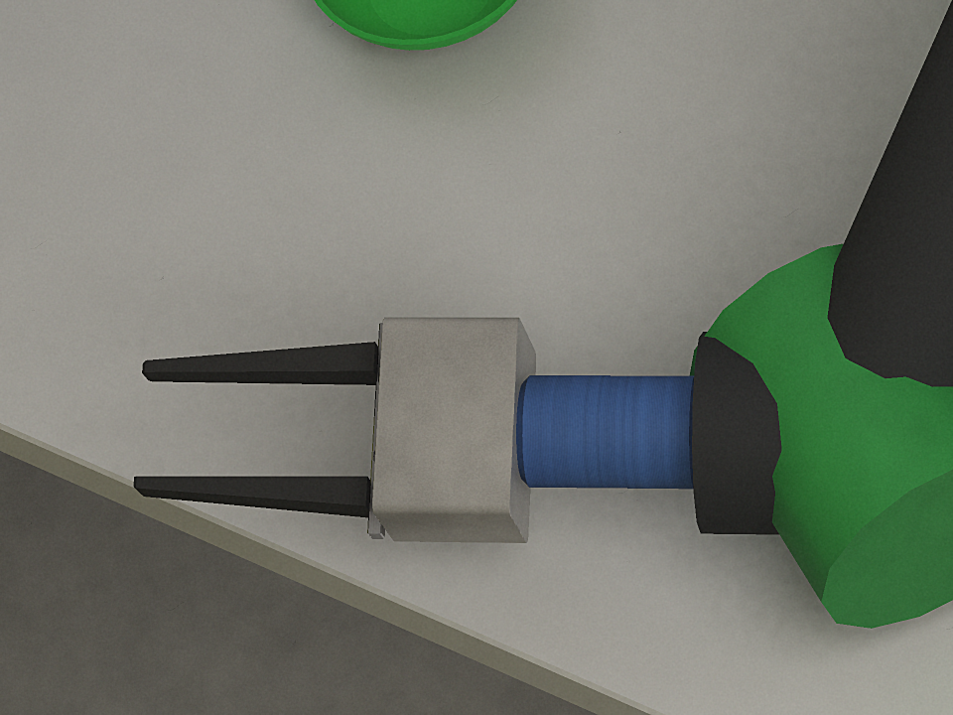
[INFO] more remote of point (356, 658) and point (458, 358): point (356, 658)
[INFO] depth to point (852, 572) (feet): 5
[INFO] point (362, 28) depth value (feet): 6
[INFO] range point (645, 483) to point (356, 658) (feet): 3
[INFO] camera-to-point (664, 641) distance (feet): 5
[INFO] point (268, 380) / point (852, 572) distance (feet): 1
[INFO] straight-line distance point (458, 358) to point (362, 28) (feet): 1
